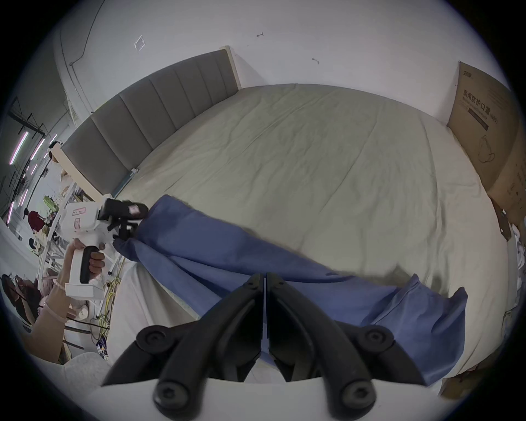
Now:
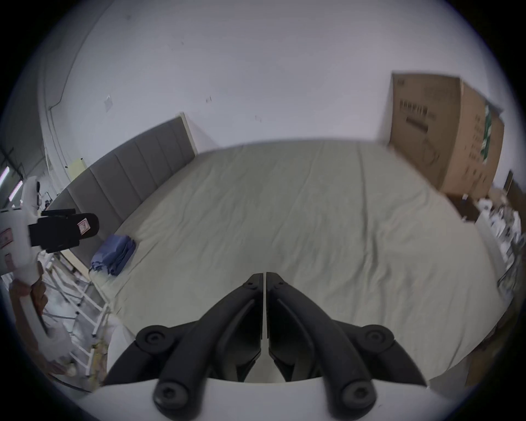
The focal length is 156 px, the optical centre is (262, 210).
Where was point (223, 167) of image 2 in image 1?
[275, 99]
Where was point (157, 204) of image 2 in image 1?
[195, 130]
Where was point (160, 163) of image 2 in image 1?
[200, 93]
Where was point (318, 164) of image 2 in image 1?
[384, 116]
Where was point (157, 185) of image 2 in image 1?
[194, 115]
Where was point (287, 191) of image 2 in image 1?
[355, 131]
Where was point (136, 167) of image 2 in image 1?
[173, 94]
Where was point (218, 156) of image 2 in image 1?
[267, 91]
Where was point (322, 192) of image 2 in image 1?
[392, 142]
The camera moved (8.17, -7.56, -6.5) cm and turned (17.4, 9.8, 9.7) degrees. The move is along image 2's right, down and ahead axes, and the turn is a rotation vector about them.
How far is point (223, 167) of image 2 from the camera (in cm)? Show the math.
Same point in image 1: (275, 99)
Lens distortion: too large to triangulate
Estimated depth ≈ 80.1 cm
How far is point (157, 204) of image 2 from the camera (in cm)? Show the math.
Same point in image 1: (195, 130)
Lens distortion: too large to triangulate
Estimated depth ≈ 65.4 cm
